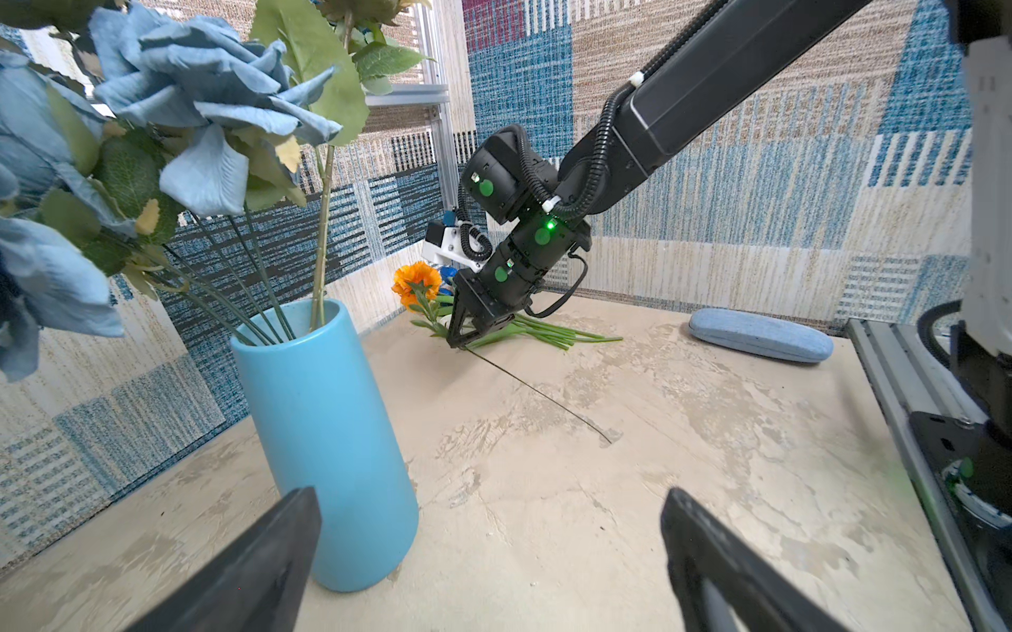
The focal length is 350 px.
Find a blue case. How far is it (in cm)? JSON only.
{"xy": [767, 336], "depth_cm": 47.2}
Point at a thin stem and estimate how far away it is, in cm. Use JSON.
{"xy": [282, 319], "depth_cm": 24.5}
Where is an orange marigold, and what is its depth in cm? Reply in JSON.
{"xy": [416, 273], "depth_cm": 55.3}
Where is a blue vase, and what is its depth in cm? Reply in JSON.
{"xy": [318, 411], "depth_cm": 23.1}
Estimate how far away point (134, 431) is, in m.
0.44
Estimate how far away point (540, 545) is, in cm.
31.0
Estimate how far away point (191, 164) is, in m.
0.16
